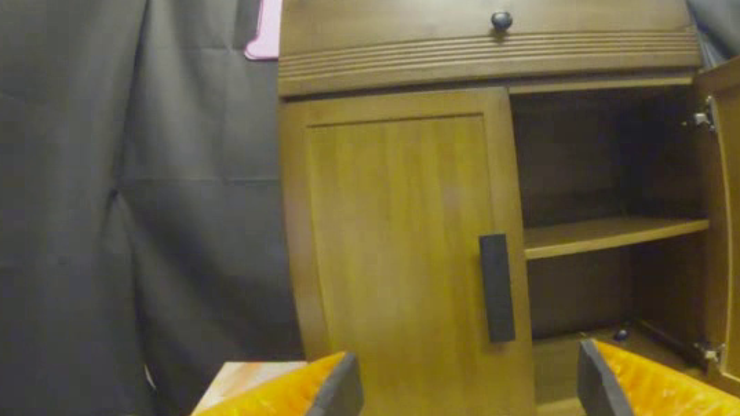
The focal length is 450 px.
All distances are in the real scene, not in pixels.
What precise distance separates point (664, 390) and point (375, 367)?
0.171 metres

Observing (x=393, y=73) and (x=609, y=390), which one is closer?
(x=609, y=390)

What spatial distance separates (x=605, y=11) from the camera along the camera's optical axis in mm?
197

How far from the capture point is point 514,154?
21.3 centimetres

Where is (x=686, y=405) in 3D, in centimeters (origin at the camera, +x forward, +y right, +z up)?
(8.3, 7.7, -6.5)

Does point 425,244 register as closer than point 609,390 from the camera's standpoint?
No

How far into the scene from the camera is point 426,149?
0.222 metres

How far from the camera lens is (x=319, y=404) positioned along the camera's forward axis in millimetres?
118

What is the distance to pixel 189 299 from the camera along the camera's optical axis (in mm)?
839

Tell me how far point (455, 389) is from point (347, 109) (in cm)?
18.8

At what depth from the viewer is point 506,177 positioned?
21.5 centimetres

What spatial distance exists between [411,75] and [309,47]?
0.062 metres

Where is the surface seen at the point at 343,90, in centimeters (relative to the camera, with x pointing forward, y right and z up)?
(23.0, -1.6, 7.1)

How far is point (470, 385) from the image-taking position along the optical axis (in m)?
0.232

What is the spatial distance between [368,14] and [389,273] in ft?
0.529

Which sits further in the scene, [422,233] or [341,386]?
[422,233]

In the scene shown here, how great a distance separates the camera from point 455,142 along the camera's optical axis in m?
0.219

